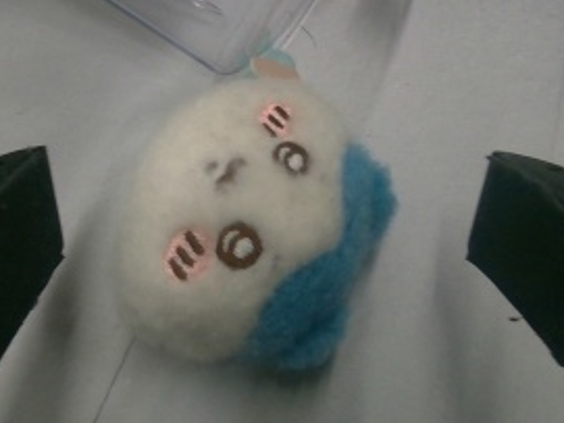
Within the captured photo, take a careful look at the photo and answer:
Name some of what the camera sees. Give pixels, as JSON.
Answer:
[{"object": "clear plastic drawer", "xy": [232, 7]}]

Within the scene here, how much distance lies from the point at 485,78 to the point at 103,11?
0.396ft

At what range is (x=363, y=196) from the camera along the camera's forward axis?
0.317 feet

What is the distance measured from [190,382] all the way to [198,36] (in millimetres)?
97

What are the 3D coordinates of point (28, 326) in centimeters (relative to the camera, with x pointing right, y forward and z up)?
(-5.8, 9.7, -2.6)

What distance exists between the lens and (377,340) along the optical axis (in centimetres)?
11.3

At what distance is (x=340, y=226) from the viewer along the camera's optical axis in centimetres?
9.0

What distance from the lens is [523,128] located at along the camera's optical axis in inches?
5.76

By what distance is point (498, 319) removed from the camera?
12.2 cm

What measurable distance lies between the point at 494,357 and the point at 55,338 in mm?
106

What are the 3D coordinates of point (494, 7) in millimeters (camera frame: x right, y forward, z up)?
(72, 163, 70)

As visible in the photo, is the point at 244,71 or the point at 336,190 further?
the point at 244,71

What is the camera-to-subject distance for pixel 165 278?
0.079 metres

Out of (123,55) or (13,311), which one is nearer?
(13,311)

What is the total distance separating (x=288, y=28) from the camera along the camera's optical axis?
14.1 centimetres

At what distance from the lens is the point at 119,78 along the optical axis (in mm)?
123

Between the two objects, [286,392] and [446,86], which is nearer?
[286,392]

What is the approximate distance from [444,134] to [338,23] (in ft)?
0.157
